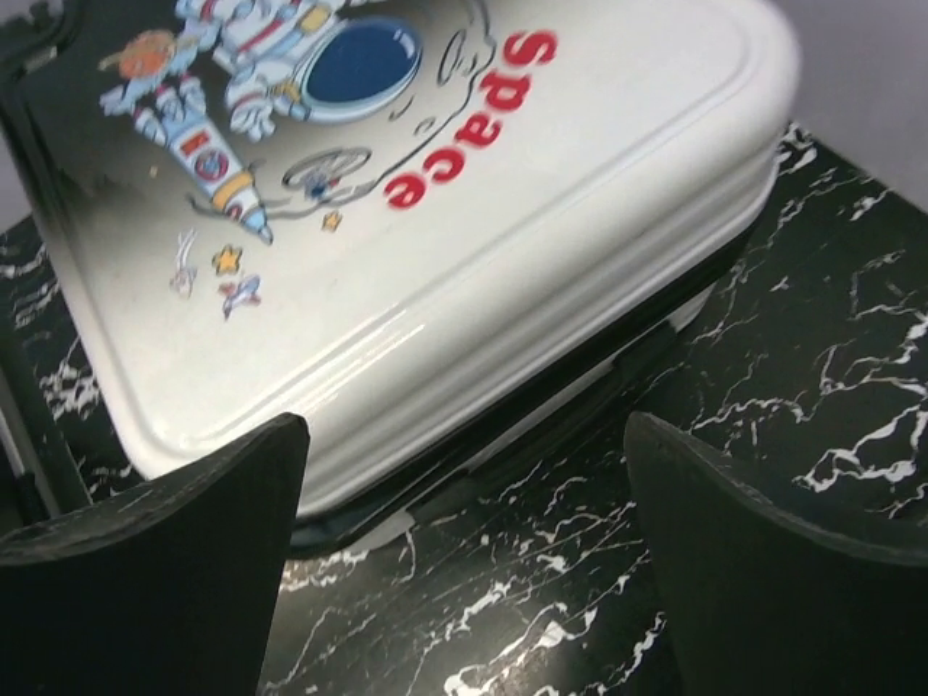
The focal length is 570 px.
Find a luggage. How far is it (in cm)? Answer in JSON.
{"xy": [435, 218], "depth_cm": 26.5}
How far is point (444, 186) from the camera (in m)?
0.27
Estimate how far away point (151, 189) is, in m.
0.31
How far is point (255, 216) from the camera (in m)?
0.29
